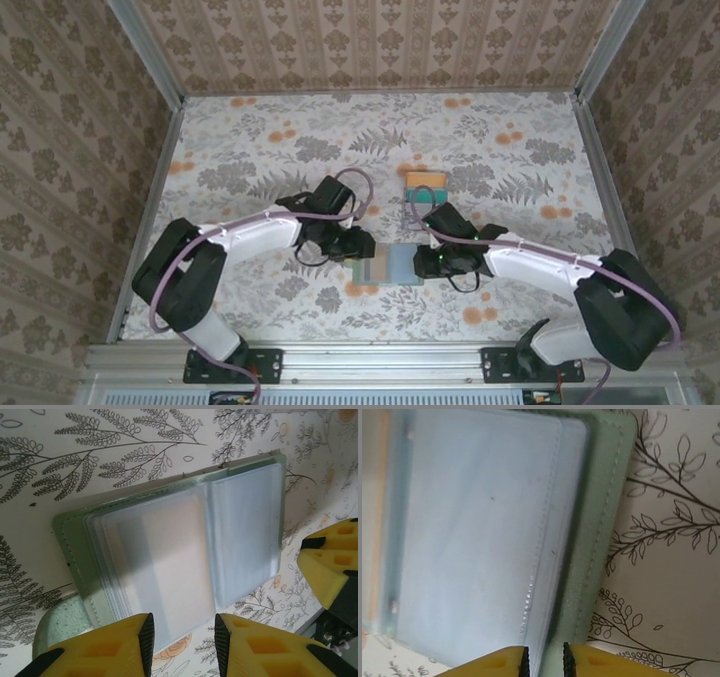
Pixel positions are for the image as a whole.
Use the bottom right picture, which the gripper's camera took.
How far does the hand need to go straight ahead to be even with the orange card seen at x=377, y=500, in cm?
About 5.9 cm along the axis.
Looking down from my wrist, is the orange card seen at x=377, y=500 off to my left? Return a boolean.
true
